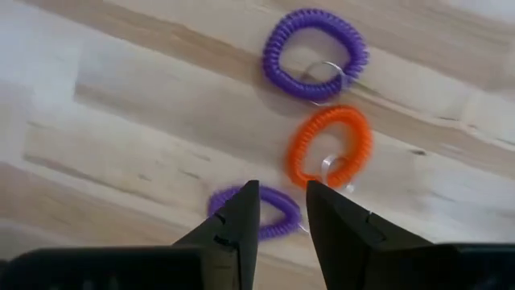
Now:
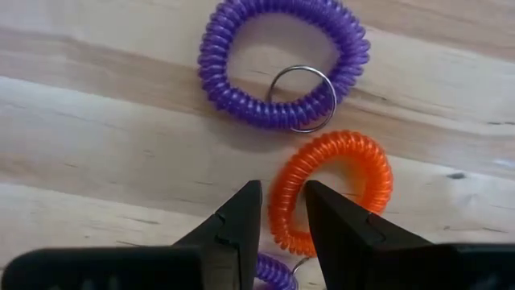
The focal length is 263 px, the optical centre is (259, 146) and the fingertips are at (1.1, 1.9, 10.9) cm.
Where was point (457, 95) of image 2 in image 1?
[420, 96]
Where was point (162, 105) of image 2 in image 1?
[232, 76]
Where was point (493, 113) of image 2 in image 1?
[444, 111]
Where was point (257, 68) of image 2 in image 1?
[297, 60]
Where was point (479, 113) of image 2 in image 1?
[435, 110]
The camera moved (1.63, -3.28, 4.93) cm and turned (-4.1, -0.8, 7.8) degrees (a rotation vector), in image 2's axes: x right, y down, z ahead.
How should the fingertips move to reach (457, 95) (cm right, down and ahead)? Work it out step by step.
Same point in image 1: (420, 96)
Lens distortion: small
Corrected for the turn = (420, 96) rotated by (4.1, 0.8, -7.8) degrees = (418, 53)
Shift in y = 53 - 95 = -42 px
Pixels from centre = 53 - 146 = -93 px
Depth = (focal length * move down - pixels from centre * move ahead) / shift = (263 * (-3.28) - (-93) * 4.93) / (-42) = (-862.64 - (-458.49)) / (-42) = -404.15 / (-42) = 9.6 cm
Right of the camera = (x - centre x) * depth / focal length = (457 - 259) * 9.6 / 263 = 7.2 cm
Down from the camera = (y - centre y) * depth / focal length = (95 - 146) * 9.6 / 263 = -1.9 cm
Offset = (right, down, depth) - fingertips = (7.2, -1.9, 9.6) - (1.1, 1.9, 10.9) = (6.1, -3.8, -1.3) cm
Between the fingers? no
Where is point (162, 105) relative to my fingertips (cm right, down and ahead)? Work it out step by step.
Same point in image 1: (232, 76)
Lens distortion: small
Corrected for the turn = (232, 76) rotated by (4.1, 0.8, -7.8) degrees = (224, 60)
Shift in x = 224 - 162 = 62 px
Pixels from centre = 224 - 259 = -35 px
Depth = (focal length * move right - pixels from centre * move ahead) / shift = (263 * 1.63 - (-35) * 4.93) / 62 = (428.69 - (-172.55)) / 62 = 601.24 / 62 = 9.7 cm
Right of the camera = (x - centre x) * depth / focal length = (162 - 259) * 9.7 / 263 = -3.6 cm
Down from the camera = (y - centre y) * depth / focal length = (105 - 146) * 9.7 / 263 = -1.5 cm
Offset = (right, down, depth) - fingertips = (-3.6, -1.5, 9.7) - (1.1, 1.9, 10.9) = (-4.7, -3.4, -1.2) cm
Between the fingers? no
